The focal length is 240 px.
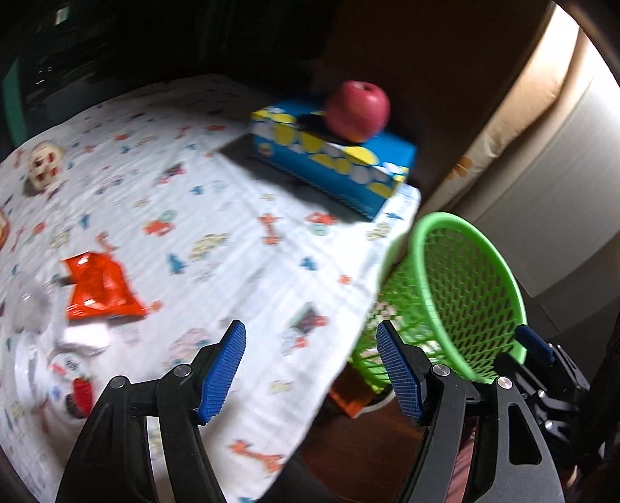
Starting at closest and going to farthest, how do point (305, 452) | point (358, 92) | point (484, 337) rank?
point (358, 92) < point (484, 337) < point (305, 452)

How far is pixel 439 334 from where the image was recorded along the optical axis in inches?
7.92

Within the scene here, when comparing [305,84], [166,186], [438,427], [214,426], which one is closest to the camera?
[438,427]

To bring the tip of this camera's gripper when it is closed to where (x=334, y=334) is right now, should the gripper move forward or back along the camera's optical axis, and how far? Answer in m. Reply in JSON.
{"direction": "forward", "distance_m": 0.100}

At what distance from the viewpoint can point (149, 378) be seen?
0.164 metres

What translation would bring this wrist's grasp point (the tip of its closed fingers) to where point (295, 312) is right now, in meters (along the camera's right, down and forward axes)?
(-0.014, 0.014, 0.104)

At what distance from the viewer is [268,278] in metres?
0.248

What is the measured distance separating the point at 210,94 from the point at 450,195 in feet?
2.483

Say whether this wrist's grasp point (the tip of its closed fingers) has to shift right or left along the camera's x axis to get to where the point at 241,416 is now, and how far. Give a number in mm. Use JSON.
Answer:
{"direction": "left", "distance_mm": 58}

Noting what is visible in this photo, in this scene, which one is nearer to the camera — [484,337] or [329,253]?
[329,253]

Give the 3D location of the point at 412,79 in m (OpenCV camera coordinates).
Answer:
(0.165, -0.294, 0.271)

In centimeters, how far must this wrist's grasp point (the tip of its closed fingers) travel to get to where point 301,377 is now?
9.9

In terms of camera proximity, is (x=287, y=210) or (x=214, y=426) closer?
(x=214, y=426)

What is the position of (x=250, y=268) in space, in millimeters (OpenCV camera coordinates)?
(-63, 6, 250)

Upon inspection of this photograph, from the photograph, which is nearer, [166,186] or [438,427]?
[438,427]

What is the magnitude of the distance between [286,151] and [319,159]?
0.175ft

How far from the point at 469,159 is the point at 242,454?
789 millimetres

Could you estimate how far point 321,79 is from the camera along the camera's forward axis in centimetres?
34.9

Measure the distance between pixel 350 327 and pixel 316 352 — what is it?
46 mm

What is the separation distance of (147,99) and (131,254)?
1.600 feet

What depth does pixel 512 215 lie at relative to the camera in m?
0.472

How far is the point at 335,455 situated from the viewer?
61.3cm

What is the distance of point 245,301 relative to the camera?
0.229m

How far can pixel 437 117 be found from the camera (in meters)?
0.293

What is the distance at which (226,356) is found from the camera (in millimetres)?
90

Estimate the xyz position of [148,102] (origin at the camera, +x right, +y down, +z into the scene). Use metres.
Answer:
(-0.399, -0.399, 0.387)

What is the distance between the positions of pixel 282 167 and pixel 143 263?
0.774ft
